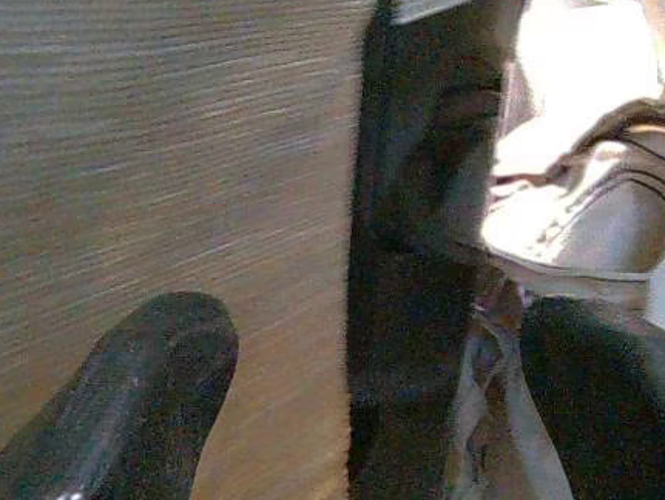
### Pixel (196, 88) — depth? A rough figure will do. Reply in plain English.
0.12 m, roughly.

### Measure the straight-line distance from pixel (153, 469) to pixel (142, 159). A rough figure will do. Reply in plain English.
Approximately 0.06 m.

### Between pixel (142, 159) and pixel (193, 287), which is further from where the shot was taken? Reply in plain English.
Pixel (193, 287) lies farther out.

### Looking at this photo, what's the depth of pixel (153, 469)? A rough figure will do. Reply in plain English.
Pixel (153, 469) sits about 0.07 m away.

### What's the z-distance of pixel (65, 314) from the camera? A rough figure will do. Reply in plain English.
Somewhere near 0.11 m.

